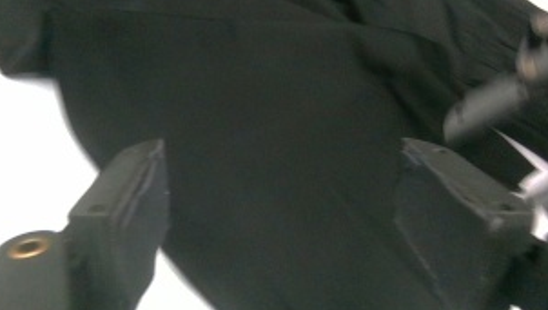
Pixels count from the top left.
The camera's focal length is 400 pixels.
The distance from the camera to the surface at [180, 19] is 8.0 inches.
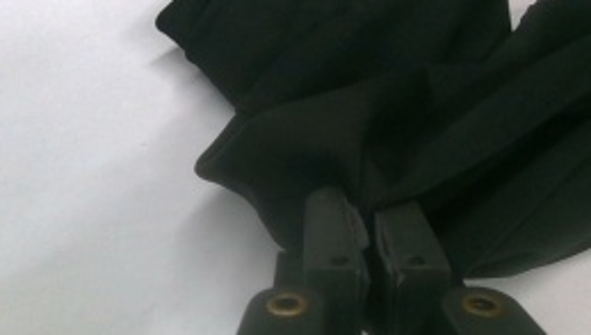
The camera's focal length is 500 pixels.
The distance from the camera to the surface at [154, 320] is 5.5 inches.
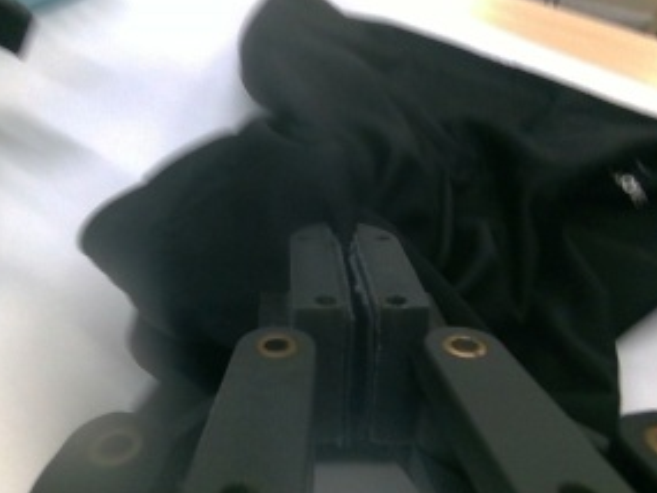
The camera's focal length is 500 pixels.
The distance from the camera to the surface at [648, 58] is 13.8 inches.
